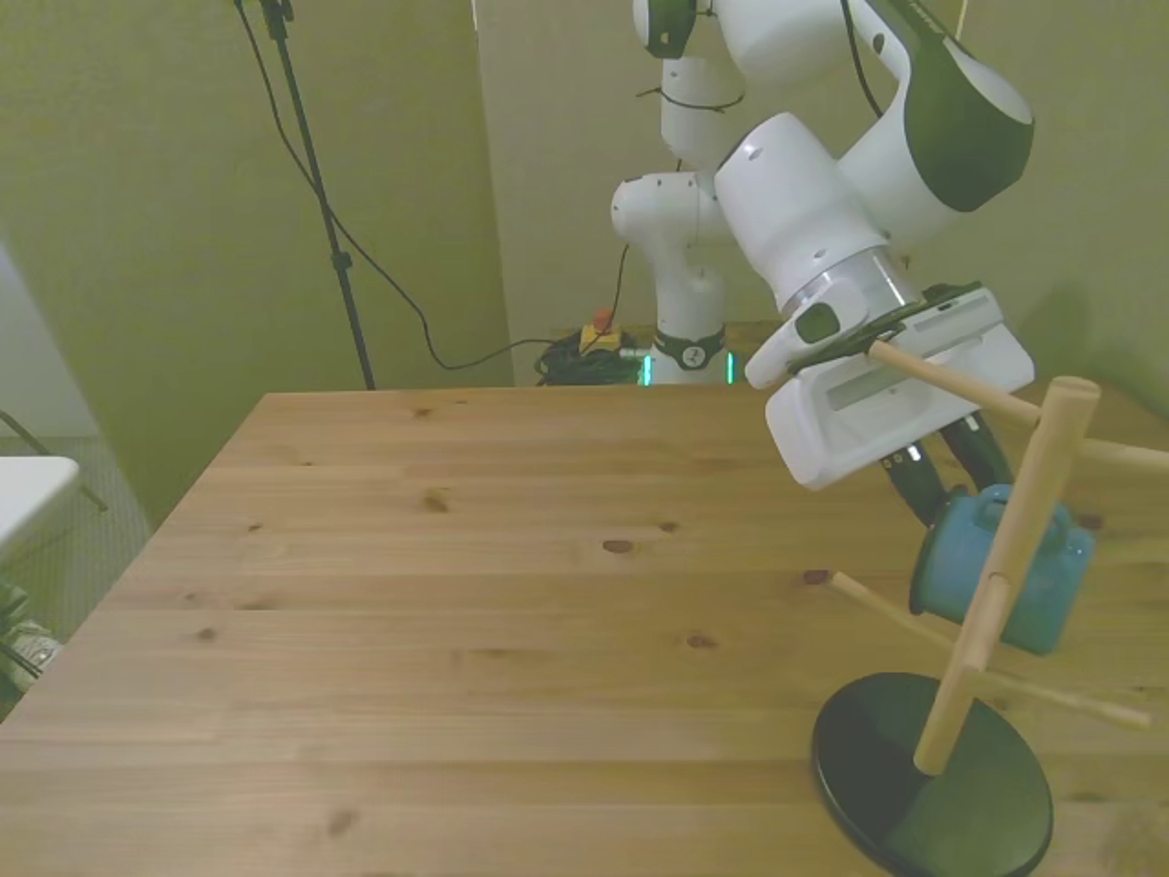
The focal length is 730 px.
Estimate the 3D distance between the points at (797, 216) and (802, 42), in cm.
23.0
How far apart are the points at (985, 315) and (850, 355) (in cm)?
12.5
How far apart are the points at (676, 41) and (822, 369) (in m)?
0.51
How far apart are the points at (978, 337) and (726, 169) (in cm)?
21.5
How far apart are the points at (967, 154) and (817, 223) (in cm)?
10.3
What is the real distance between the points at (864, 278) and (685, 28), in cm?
44.7
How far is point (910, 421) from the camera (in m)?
0.47
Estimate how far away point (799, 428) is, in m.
0.46
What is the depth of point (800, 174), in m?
0.49
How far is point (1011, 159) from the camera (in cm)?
48.0
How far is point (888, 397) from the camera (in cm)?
47.7
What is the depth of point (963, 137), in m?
0.47
